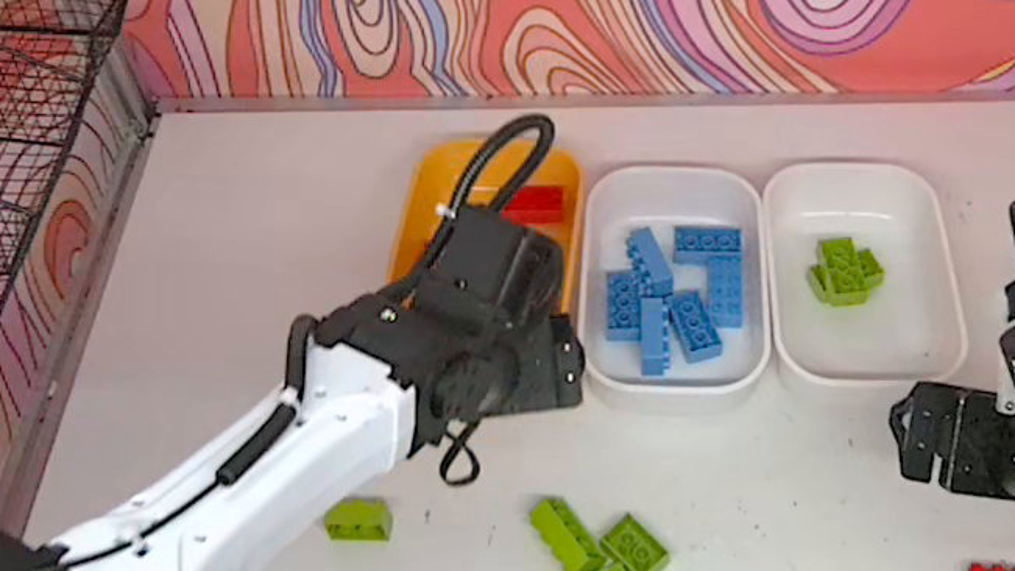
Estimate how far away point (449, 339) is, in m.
0.61
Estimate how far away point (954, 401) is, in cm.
74.2
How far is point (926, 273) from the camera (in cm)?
108.4
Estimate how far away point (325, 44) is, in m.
1.23
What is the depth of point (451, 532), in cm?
93.6
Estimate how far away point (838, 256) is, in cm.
105.3
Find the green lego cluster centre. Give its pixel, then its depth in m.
(616, 567), 0.890 m
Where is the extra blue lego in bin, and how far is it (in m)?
(728, 276), 1.078 m
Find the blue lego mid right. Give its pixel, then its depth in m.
(691, 244), 1.088 m
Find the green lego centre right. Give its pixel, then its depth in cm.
(852, 289), 103.8 cm
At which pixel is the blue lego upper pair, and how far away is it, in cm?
(650, 275), 106.4 cm
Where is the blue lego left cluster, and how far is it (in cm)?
(622, 294), 105.1 cm
